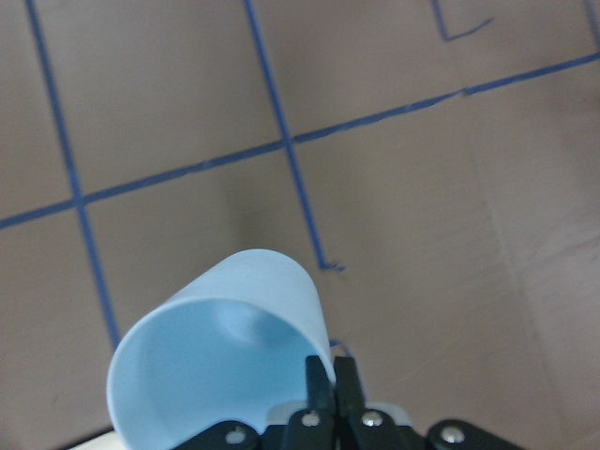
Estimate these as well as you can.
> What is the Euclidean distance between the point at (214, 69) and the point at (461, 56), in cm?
Approximately 33.5 centimeters.
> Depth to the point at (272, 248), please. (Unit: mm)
Approximately 508 millimeters.
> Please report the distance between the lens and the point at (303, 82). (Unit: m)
Approximately 0.542 meters.
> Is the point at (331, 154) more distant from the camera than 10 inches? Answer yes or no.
Yes.
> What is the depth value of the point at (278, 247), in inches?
Approximately 20.1 inches.
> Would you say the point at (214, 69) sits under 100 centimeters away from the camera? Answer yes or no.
Yes.
